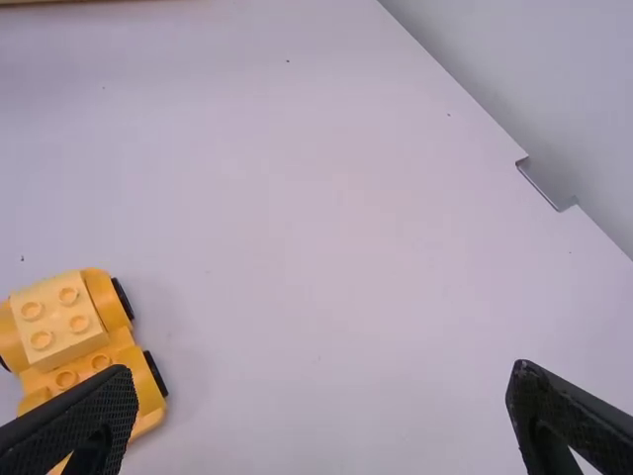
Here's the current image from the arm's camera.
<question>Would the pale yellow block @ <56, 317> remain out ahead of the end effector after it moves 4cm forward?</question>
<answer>Yes.</answer>
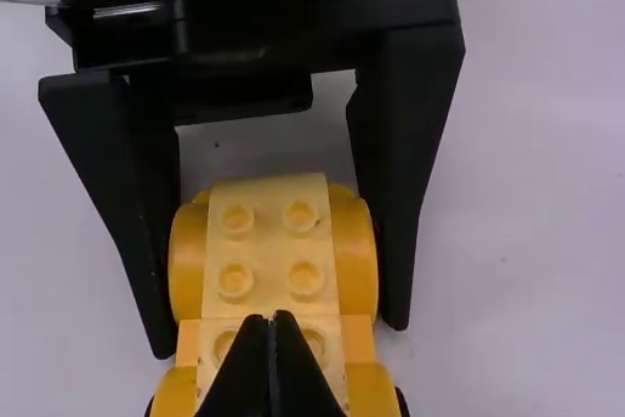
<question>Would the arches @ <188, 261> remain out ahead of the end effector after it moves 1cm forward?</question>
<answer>Yes.</answer>
